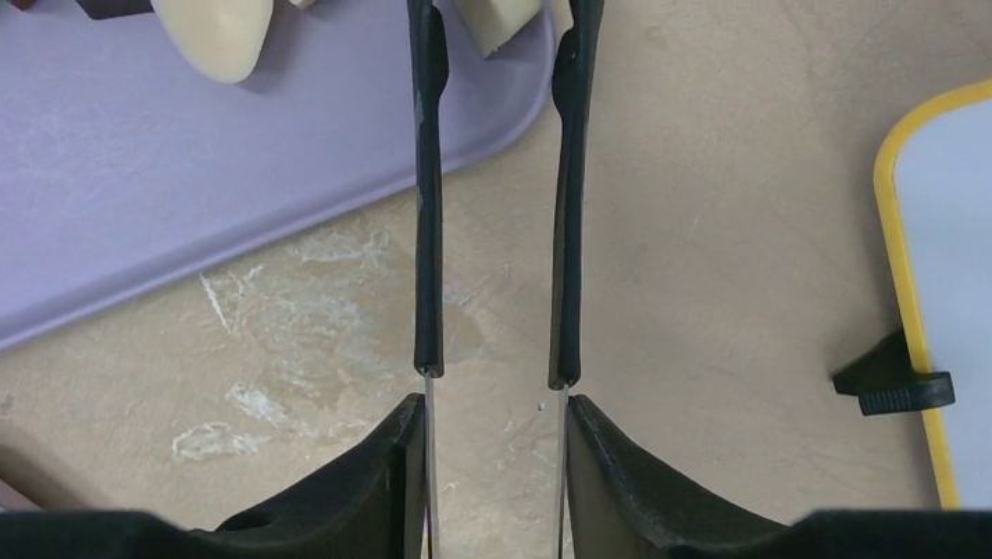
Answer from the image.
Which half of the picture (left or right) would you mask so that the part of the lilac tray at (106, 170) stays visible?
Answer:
right
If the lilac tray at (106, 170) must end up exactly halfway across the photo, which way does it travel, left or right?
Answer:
right
